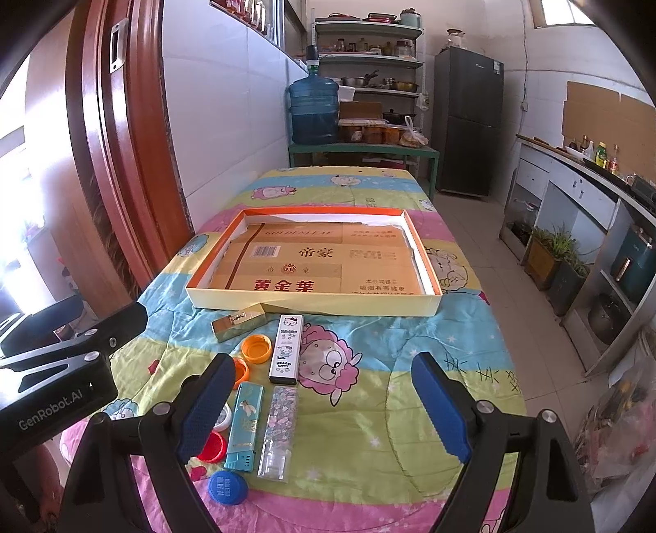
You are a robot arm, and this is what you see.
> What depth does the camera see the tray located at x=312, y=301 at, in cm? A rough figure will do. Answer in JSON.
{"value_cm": 27}
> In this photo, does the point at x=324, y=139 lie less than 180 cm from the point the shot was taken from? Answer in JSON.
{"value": true}
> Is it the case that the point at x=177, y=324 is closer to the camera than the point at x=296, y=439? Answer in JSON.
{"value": false}
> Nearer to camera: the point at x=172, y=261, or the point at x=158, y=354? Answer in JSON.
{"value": "point at x=158, y=354"}
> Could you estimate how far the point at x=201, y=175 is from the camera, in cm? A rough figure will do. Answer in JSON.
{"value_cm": 46}
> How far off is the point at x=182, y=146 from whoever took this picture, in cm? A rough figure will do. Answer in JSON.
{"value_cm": 37}
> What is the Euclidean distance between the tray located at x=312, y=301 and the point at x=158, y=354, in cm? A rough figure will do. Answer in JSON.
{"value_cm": 19}
